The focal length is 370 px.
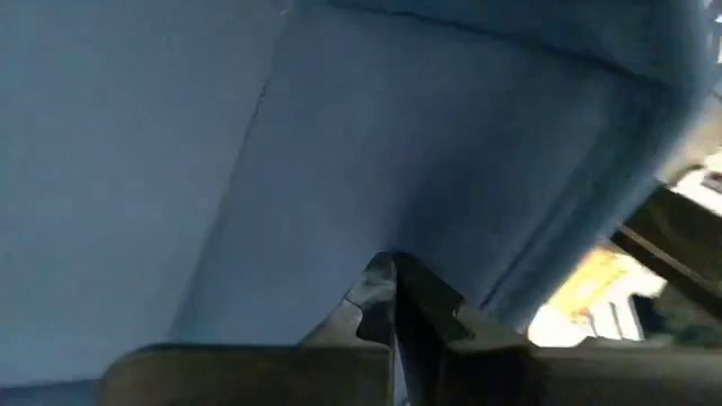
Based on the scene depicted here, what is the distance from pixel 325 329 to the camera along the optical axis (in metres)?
0.060

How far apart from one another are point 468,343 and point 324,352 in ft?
0.101

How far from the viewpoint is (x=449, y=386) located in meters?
0.062

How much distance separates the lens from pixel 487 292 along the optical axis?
0.113m

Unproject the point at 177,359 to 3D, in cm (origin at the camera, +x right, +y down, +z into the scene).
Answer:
(-1.7, 1.4, 3.4)

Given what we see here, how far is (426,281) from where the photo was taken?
8.0cm

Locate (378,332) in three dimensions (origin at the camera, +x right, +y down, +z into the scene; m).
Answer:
(0.003, 0.021, 0.059)

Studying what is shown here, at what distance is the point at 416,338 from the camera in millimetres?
79

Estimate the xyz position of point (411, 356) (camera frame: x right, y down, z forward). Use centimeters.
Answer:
(1.2, 3.5, 8.3)

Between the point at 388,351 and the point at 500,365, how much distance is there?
0.059 ft

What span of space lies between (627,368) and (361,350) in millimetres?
26

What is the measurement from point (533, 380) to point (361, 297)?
0.038 m

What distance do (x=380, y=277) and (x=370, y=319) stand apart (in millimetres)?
18

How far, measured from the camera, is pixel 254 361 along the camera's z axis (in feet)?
0.112

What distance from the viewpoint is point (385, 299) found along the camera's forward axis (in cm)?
7.1

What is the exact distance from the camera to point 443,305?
0.069 m

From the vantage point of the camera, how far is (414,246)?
0.122m
